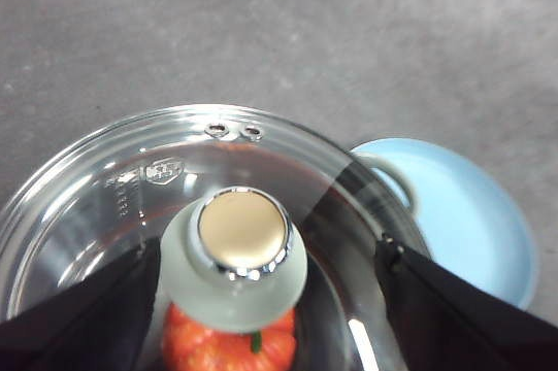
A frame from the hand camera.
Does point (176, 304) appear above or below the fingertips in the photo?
Below.
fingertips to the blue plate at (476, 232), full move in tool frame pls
Right by 0.205 m; down by 0.163 m; forward by 0.297 m.
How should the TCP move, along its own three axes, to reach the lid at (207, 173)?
Left by 0.043 m; down by 0.052 m; forward by 0.182 m.
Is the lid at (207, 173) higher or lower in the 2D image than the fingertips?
Higher.
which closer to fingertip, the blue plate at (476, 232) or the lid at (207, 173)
The lid.
